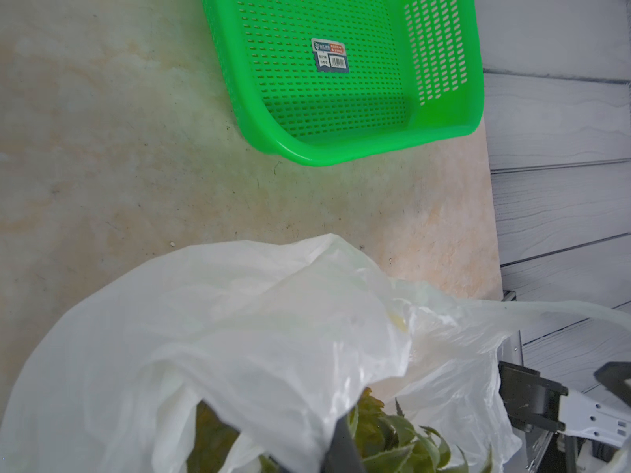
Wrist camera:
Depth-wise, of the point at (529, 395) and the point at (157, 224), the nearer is the point at (157, 224).
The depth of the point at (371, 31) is 38.9 cm.
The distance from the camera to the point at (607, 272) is 58.5 cm.
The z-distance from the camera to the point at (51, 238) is 18.7 cm.
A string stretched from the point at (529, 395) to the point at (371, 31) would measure 54.2 cm.
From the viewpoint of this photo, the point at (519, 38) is 57.5 cm away.
